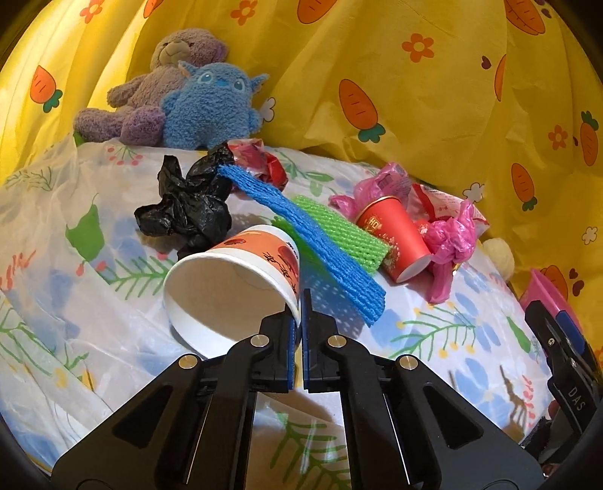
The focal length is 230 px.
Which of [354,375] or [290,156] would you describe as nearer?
[354,375]

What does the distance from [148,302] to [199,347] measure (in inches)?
2.05

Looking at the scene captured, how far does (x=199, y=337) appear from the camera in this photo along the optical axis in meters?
0.121

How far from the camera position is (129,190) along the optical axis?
0.220 metres

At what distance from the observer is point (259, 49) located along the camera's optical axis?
0.356 m

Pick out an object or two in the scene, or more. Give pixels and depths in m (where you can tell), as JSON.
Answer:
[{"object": "green foam net", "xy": [339, 234]}, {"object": "pink plastic bag", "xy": [449, 241], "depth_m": 0.190}, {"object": "blue foam net", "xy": [302, 234]}, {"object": "crumpled black bag", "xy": [189, 207], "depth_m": 0.169}, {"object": "red cup", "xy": [392, 241], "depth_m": 0.222}, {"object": "flowered table cover", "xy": [452, 339], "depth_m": 0.185}]

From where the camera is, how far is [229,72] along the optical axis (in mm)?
328

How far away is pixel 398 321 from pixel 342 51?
450 millimetres

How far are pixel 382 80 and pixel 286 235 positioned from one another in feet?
1.546

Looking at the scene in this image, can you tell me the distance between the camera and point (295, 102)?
1.257 feet

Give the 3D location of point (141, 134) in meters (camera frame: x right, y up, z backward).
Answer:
(-0.257, 0.174, -0.283)

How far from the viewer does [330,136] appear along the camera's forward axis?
0.441m

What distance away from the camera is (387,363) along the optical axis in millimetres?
70

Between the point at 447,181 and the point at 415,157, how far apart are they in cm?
9.7

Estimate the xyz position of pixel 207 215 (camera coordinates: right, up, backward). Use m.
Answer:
(-0.071, 0.019, -0.170)

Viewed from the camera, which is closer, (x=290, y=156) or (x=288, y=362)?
(x=288, y=362)

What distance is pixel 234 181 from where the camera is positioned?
172 millimetres

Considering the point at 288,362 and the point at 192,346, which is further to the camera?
the point at 192,346
